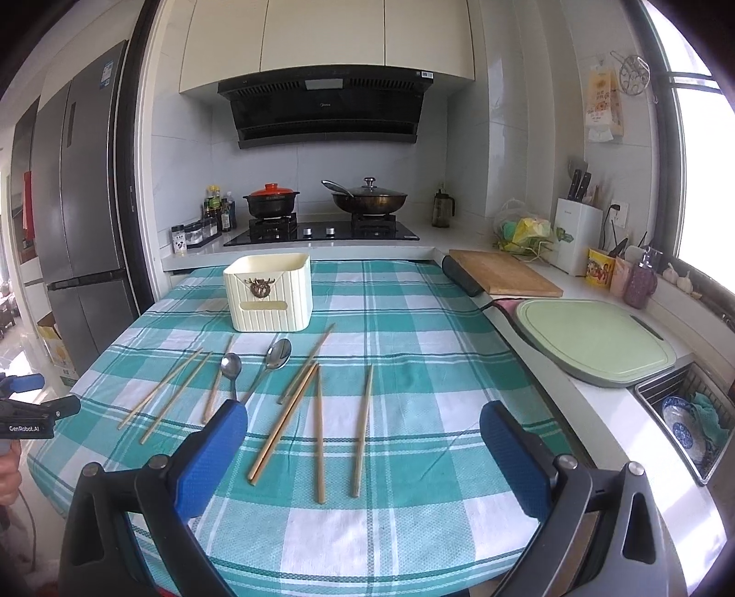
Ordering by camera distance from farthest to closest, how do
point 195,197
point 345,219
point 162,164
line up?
1. point 345,219
2. point 195,197
3. point 162,164

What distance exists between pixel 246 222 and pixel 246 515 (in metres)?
1.477

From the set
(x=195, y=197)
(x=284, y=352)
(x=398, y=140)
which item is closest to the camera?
(x=284, y=352)

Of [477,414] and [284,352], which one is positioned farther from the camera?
[284,352]

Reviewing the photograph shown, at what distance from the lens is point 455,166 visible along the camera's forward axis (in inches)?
46.59

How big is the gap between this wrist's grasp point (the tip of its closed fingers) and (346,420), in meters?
0.240

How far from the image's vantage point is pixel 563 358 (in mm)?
326

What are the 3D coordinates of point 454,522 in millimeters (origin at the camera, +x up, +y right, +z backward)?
(-203, 91, -214)

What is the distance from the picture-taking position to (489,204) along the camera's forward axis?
94.8 cm

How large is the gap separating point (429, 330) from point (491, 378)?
6.81 inches

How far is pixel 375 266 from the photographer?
893mm

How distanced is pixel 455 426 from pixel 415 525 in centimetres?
14.8

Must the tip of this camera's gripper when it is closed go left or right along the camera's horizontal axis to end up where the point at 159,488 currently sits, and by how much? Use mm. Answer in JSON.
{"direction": "left", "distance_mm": 58}

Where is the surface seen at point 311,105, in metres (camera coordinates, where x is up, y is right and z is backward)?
(0.959, -0.232, -1.001)

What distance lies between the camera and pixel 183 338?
508mm

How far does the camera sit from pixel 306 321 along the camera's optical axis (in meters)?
0.556

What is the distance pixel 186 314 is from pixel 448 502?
0.668 m

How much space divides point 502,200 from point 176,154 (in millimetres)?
1362

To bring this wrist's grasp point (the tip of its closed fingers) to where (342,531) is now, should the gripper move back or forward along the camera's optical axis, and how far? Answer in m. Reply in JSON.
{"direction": "forward", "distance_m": 0.081}

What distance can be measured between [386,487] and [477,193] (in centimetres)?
111.3

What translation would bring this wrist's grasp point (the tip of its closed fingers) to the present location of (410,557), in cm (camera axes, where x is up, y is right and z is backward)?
(-18.2, 4.3, -5.5)

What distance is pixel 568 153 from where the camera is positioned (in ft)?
2.269

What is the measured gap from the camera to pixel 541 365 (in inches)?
14.60

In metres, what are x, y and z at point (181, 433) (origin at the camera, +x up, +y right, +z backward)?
(-0.157, -0.244, -0.300)

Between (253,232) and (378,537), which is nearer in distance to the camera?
(378,537)

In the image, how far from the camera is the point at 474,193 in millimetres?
1035

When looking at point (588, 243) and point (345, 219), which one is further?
point (345, 219)
